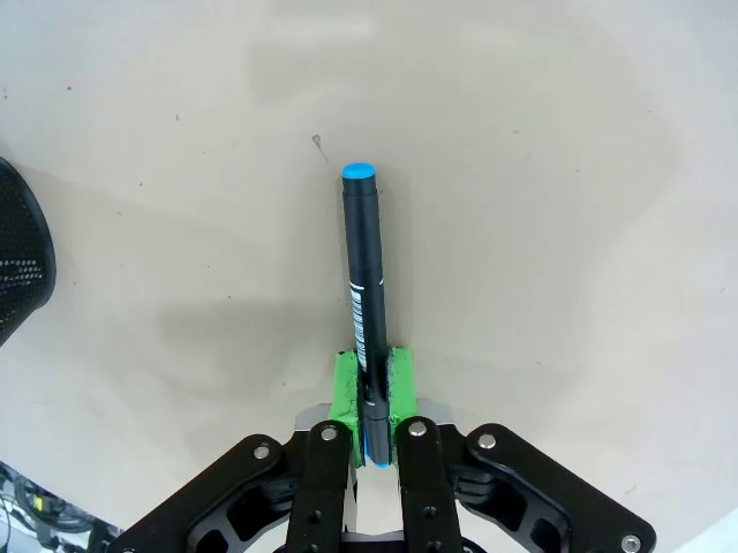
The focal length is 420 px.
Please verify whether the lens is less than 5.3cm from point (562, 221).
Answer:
No
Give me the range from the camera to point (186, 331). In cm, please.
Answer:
Close to 15.2cm.
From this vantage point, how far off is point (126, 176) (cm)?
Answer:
The depth is 11.8cm.
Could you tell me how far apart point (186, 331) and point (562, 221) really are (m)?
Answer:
Somewhere around 0.140m.
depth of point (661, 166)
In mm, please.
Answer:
I'd say 106mm.
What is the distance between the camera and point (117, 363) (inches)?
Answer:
Around 6.5in.
